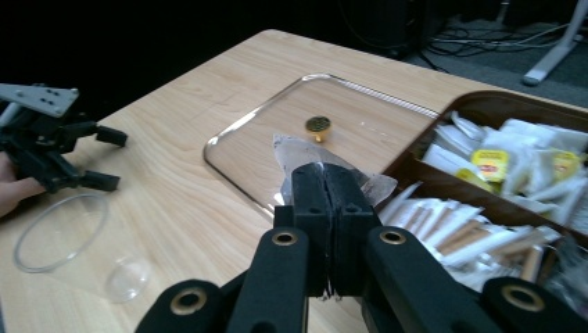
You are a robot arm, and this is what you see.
<question>Hey, which is nearer the camera, point (x=144, y=301) or point (x=451, y=72)?</question>
<answer>Point (x=144, y=301).</answer>
<question>What is the depth value of point (x=189, y=233), in centimeters? No need to be exact.</question>
<answer>33 cm.</answer>
<question>What's the range from the camera to point (x=547, y=82), in centimeters? No need to be exact.</question>
<answer>141 cm.</answer>
